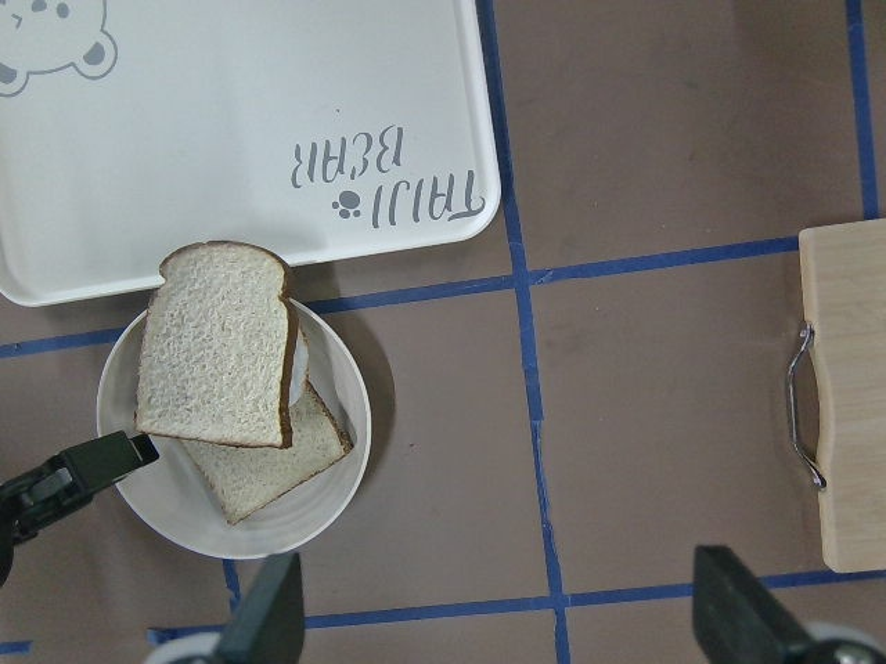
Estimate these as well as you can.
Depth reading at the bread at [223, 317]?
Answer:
42.8 centimetres
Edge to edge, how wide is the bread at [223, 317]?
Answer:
10.3 centimetres
